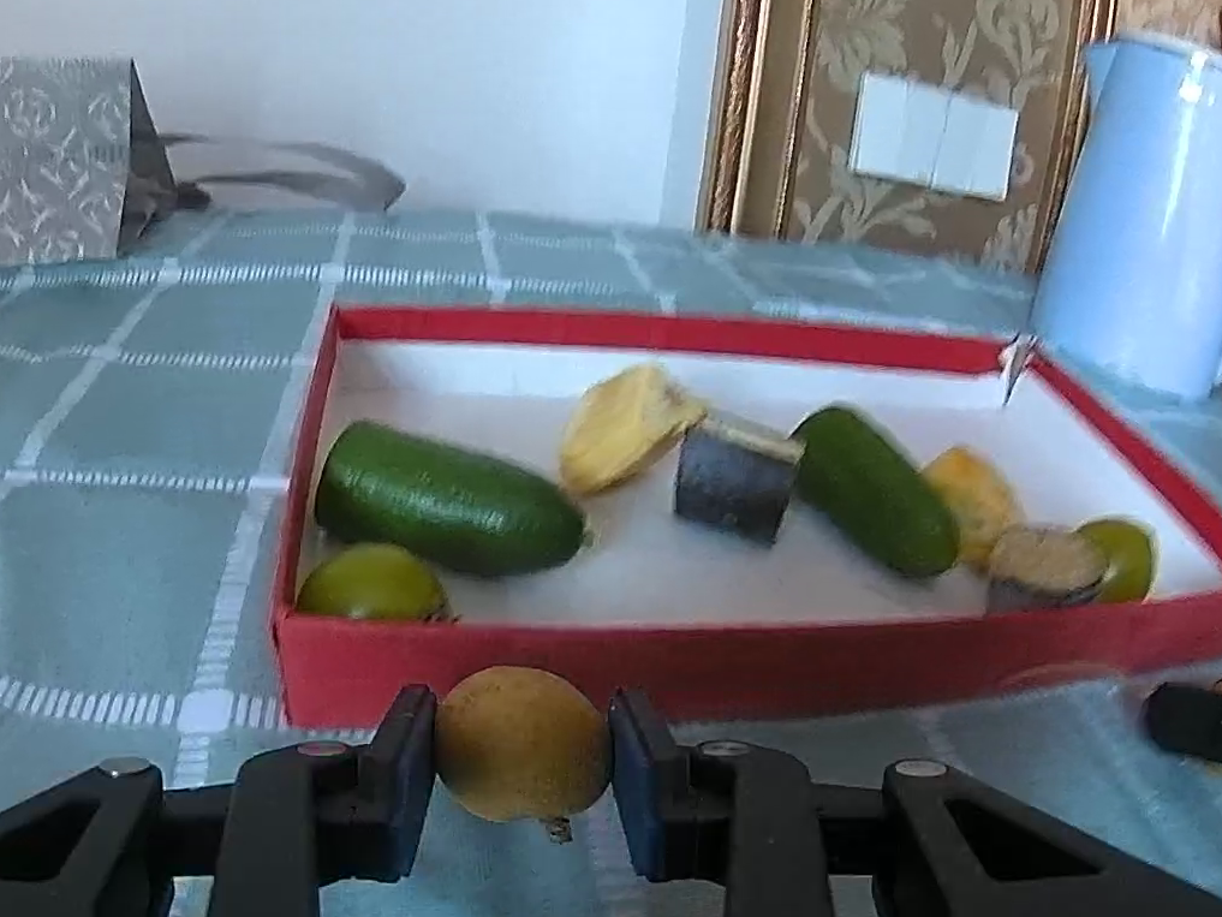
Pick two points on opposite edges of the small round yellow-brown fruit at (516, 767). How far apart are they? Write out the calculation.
True size ≈ 2.6 cm
Opposite edges: (503, 822), (541, 670)
Size in pixels = √((541 − 503)² + (822 − 670)²) = 157 px
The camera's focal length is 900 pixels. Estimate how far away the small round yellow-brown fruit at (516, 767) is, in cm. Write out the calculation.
Depth = focal length × true size / size in pixels = 900 × 2.6 / 157 = 14.9 cm
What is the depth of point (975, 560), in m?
0.27
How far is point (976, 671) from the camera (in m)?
0.21
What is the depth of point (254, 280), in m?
0.46
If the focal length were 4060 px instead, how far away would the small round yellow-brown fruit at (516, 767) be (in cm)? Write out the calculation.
Depth = focal length × true size / size in pixels = 4060 × 2.6 / 157 = 67.2 cm
